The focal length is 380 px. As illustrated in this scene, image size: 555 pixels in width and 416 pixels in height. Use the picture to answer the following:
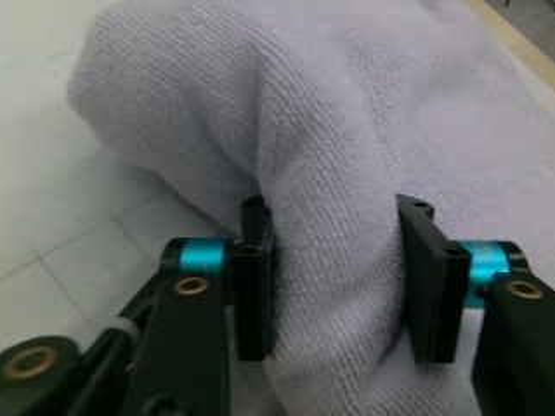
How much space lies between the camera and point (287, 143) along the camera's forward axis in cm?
7.4

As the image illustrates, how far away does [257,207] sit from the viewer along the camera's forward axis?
3.18 inches

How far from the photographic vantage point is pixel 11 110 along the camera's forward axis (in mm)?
111

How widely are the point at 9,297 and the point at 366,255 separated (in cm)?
8.1

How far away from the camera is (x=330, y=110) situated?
0.073 meters

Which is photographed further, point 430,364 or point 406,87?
point 406,87

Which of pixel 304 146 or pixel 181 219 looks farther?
pixel 181 219

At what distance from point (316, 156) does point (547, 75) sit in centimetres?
31.7

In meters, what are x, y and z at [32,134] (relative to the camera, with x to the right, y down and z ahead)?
(-0.069, -0.021, 0.109)

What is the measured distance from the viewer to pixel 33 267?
0.305 ft

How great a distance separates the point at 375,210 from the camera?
77mm

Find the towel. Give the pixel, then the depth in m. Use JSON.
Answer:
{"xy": [337, 130], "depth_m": 0.074}

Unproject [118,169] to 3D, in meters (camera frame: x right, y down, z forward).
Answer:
(-0.046, -0.011, 0.113)

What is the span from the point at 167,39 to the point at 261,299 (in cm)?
5.3

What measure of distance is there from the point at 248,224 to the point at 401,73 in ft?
0.209

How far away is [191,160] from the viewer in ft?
0.313

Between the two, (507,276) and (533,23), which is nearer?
(507,276)

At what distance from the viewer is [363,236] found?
0.075 meters
